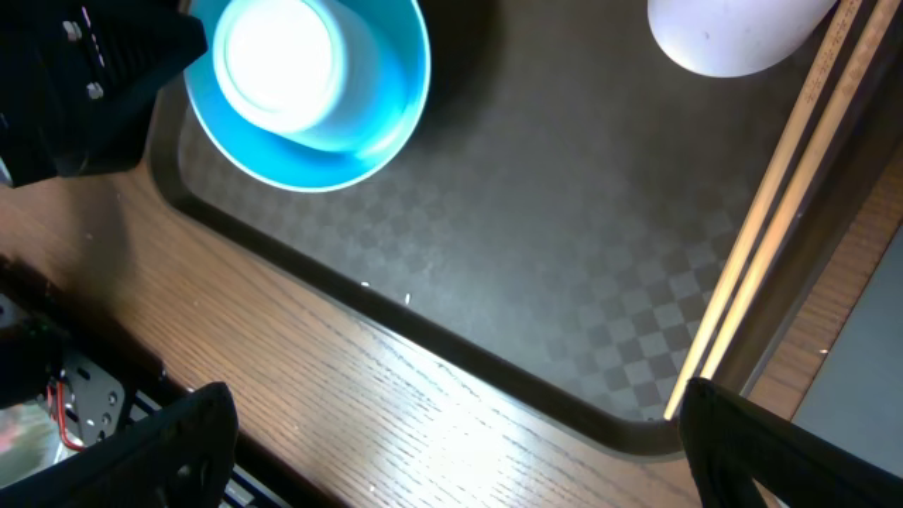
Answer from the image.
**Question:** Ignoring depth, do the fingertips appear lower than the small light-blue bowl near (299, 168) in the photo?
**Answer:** yes

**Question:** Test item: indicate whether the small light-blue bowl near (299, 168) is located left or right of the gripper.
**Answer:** left

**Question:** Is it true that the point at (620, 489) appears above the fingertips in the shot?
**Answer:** no

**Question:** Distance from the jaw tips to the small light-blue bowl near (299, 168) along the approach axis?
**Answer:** approximately 17.5 centimeters

